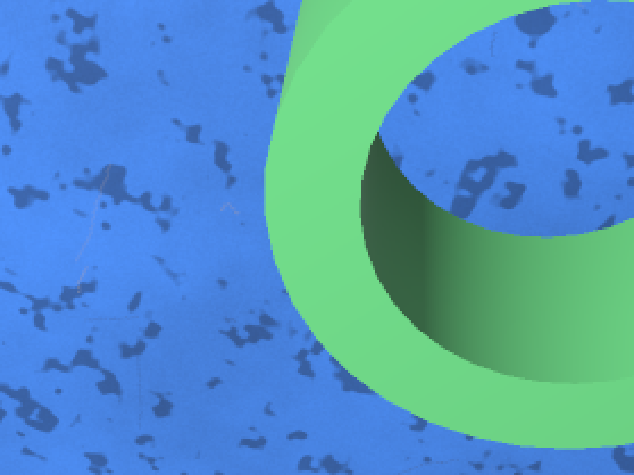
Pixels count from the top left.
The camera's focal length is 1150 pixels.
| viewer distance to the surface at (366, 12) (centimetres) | 17.6 |
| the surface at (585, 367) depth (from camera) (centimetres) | 21.7 |
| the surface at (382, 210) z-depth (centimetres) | 22.3 |
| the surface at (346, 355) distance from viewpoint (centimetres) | 21.4 |
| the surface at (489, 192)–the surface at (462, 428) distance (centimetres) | 5.4 |
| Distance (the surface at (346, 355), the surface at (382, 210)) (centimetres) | 2.9 |
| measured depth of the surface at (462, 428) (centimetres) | 22.2 |
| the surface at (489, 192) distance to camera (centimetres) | 24.8 |
